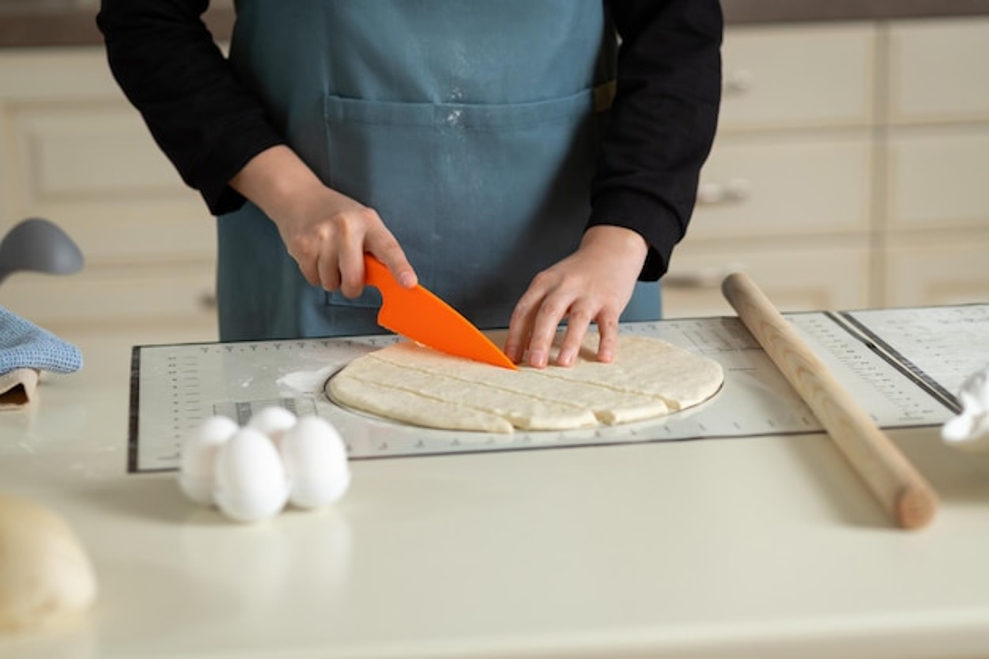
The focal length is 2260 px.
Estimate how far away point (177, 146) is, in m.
2.15
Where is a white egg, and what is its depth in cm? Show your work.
Location: (250, 478)
Endpoints: (245, 429), (255, 520)
Apparent span = √((255 − 245)² + (520 − 429)²) = 92 px
Actual span ≈ 6.3 cm
Distance = focal length × actual span ÷ apparent span = 2260 × 6.3 ÷ 92 = 154.8 cm
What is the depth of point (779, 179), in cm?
338.3
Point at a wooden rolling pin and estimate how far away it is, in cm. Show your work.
Location: (836, 410)
Endpoints: (729, 277), (928, 520)
Apparent span = √((928 − 729)² + (520 − 277)²) = 314 px
Actual span ≈ 23.2 cm
Distance = focal length × actual span ÷ apparent span = 2260 × 23.2 ÷ 314 = 167.0 cm
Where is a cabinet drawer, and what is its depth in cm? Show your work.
Location: (771, 275)
Endpoints: (664, 282), (868, 274)
Apparent span = √((868 − 664)² + (282 − 274)²) = 204 px
Actual span ≈ 30.8 cm
Distance = focal length × actual span ÷ apparent span = 2260 × 30.8 ÷ 204 = 341.2 cm
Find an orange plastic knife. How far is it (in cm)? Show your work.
Location: (428, 318)
Endpoints: (364, 277), (517, 367)
Apparent span = √((517 − 364)² + (367 − 277)²) = 178 px
Actual span ≈ 14.9 cm
Distance = focal length × actual span ÷ apparent span = 2260 × 14.9 ÷ 178 = 189.2 cm
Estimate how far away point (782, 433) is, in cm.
170.9
